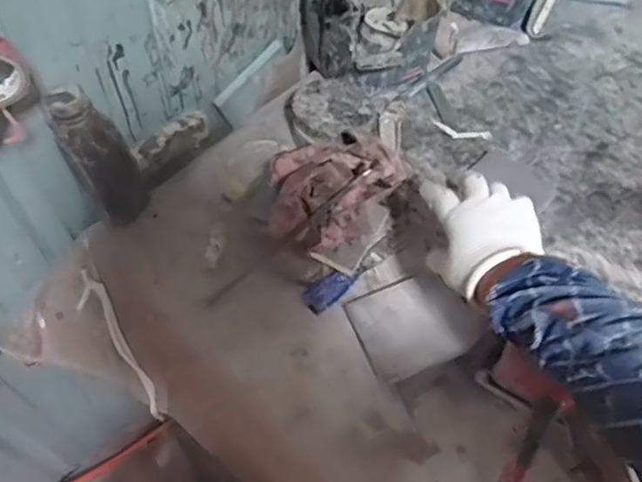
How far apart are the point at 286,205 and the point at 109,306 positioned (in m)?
0.257

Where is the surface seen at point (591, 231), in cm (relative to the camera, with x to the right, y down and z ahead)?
(32.8, -1.1, 71.8)

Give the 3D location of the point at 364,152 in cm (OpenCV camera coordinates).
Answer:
(5.2, -10.7, 70.2)

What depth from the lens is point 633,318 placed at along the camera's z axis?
1.307ft

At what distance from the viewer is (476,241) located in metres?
0.531

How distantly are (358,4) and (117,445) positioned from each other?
0.966m

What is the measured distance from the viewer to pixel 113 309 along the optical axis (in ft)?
2.333

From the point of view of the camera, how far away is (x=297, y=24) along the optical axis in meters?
0.828

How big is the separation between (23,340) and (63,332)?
0.045 metres

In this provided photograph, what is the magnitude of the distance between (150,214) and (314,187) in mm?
208

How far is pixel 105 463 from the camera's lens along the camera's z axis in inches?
46.83

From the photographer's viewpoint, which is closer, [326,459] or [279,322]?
[326,459]

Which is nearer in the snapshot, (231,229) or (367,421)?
(367,421)

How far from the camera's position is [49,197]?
69.1 centimetres

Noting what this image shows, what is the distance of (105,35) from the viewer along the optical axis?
0.597m

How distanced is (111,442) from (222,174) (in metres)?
0.733

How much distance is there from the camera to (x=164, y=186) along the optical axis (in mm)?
741

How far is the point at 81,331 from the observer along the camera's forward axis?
0.696m

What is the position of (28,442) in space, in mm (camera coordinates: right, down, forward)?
(-508, 349, 1002)

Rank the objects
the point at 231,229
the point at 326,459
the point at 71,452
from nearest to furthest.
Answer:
the point at 326,459, the point at 231,229, the point at 71,452

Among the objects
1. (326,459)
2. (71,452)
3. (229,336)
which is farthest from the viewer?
(71,452)

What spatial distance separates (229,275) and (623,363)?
0.416m

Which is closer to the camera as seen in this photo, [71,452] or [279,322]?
[279,322]
